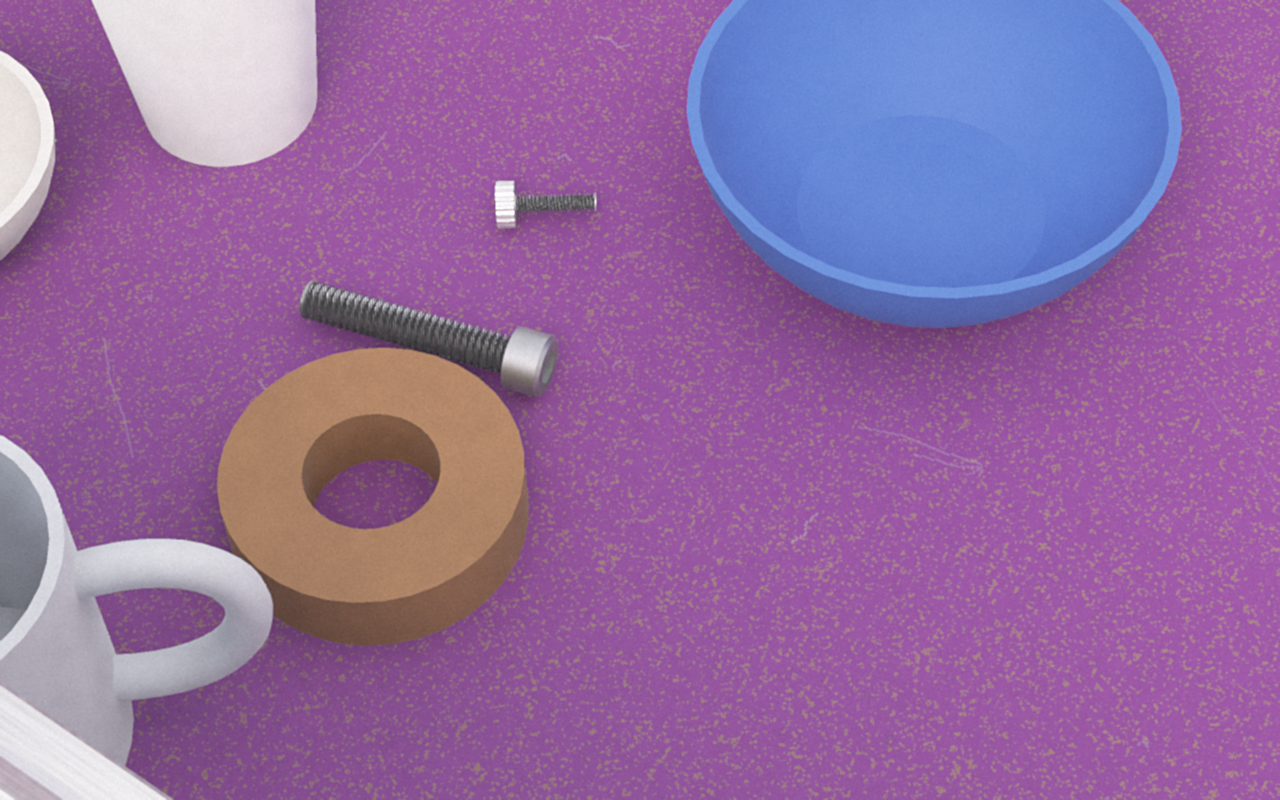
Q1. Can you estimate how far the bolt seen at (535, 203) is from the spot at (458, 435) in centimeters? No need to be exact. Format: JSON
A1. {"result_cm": 8}

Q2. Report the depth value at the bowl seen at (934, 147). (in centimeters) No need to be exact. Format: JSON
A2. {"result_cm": 65}

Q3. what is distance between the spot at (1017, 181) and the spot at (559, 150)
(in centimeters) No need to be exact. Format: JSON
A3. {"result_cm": 12}

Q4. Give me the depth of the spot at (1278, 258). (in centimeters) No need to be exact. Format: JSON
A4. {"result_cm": 63}

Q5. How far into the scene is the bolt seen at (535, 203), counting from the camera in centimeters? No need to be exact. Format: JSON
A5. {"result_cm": 63}

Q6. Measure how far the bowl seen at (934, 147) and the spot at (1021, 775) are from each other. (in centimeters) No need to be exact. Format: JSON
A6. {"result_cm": 18}

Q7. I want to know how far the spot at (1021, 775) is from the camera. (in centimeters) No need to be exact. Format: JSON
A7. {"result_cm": 54}

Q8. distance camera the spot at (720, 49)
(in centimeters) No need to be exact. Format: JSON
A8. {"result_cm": 62}

